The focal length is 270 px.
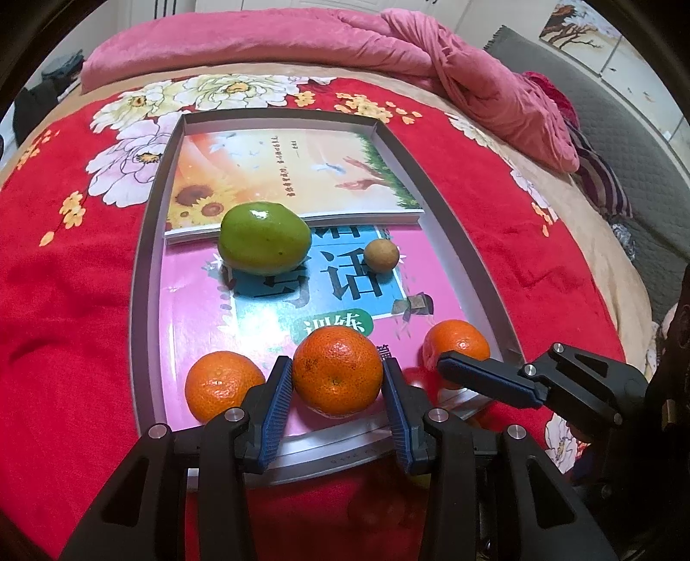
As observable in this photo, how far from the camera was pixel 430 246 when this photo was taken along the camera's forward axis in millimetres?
216

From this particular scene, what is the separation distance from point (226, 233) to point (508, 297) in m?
0.239

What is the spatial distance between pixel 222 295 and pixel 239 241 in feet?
0.123

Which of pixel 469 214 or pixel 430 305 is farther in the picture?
pixel 469 214

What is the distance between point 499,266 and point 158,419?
292 mm

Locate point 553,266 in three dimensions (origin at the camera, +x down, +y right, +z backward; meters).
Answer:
(-0.036, 0.272, -0.257)

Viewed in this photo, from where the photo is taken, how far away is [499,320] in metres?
0.168

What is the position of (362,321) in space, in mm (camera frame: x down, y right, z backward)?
(16, 14, -164)

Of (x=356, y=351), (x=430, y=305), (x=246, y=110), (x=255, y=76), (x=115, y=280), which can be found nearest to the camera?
(x=356, y=351)

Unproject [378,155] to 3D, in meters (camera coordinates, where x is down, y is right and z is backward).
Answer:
(-0.149, 0.041, -0.254)

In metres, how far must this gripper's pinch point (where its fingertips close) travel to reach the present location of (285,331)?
0.038

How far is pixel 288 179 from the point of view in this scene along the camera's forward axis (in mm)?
198

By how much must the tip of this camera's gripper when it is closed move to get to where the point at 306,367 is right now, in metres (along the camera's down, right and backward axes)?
(-0.005, -0.013, 0.026)

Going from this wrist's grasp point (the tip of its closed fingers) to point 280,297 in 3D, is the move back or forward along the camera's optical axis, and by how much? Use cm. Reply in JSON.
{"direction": "forward", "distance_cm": 2.7}

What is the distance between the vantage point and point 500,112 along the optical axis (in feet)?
1.394

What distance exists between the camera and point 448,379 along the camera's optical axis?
124 mm

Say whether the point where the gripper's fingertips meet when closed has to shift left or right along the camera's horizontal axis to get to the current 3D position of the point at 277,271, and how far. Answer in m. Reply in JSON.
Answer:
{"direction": "left", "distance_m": 0.035}

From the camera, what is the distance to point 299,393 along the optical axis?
0.108m

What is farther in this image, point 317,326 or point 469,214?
point 469,214

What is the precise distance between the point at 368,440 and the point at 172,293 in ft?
0.466

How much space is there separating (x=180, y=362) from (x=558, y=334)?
0.331 m

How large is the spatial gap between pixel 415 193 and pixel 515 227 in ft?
0.486

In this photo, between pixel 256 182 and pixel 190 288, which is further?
pixel 256 182

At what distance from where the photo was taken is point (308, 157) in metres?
0.220

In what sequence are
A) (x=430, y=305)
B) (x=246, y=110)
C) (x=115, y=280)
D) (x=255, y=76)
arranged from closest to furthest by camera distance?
1. (x=115, y=280)
2. (x=430, y=305)
3. (x=246, y=110)
4. (x=255, y=76)

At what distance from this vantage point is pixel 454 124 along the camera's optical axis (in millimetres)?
368

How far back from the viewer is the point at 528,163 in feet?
1.565
